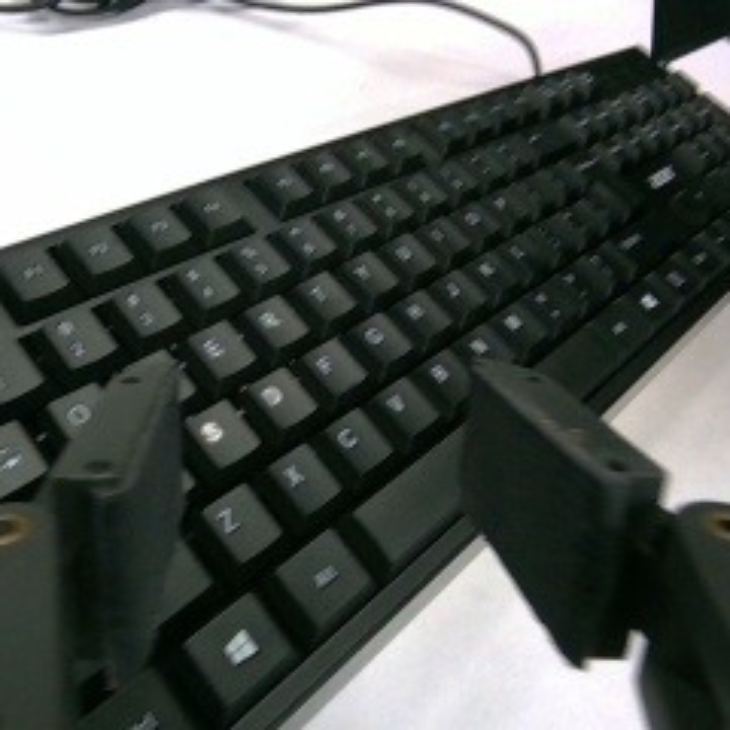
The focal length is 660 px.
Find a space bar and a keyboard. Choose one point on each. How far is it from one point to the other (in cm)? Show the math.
Space bar: at (406, 512), depth ≈ 15.6 cm
Keyboard: at (527, 226), depth ≈ 24.1 cm
Difference across the image ≈ 10.6 cm
Depth difference = 24.1 − 15.6 = 8.5 cm
Straight-line distance = √(difference across the image² + depth difference²) = √(10.6² + 8.5²) = 13.6 cm
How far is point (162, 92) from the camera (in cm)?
25.8
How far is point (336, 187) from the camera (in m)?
0.21
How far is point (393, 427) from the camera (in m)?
0.17
